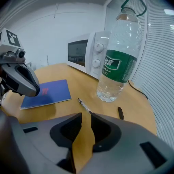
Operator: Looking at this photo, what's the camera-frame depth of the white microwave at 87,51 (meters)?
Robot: The camera is 0.242 meters from the white microwave at 87,51.
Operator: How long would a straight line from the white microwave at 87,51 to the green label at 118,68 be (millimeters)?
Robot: It's about 209 millimeters.
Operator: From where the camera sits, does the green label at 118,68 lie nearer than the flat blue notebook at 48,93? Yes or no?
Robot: Yes
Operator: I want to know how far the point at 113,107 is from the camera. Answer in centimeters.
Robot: 16.6 centimeters, roughly.
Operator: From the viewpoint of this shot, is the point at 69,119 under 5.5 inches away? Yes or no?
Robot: Yes
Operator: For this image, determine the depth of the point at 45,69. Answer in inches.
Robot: That's 15.8 inches.
